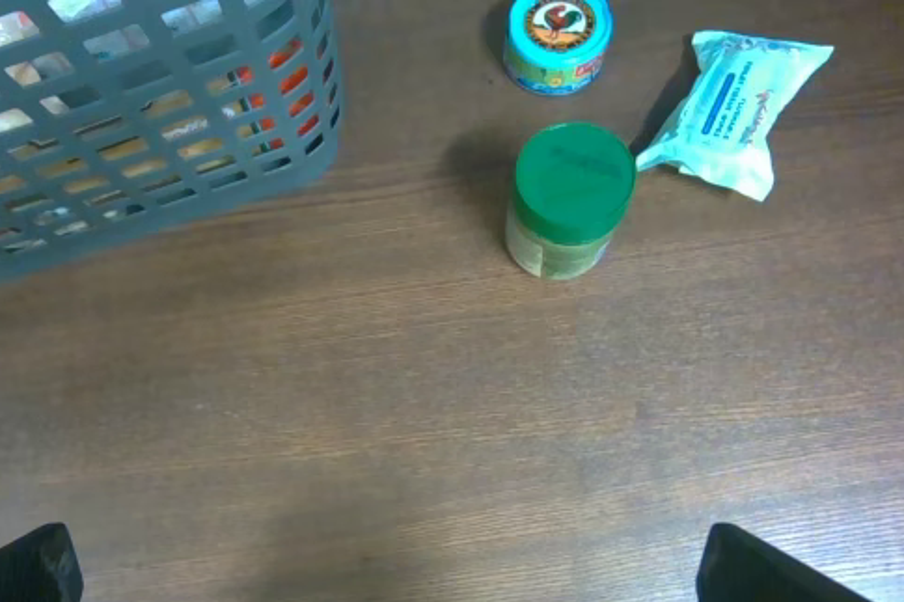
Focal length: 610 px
Tell me how long the green-lidded jar is, end to end.
Options: 3.8 inches | 2.4 inches
3.8 inches
open gripper how much for the green-lidded jar?
Options: 2.4 inches | 4.1 inches | 1.4 inches | 6.8 inches
2.4 inches
How far do you reckon the small round tin at pixel (560,28) is from the white-blue pouch at pixel (755,68)?
Options: 8.9 inches | 5.2 inches
5.2 inches
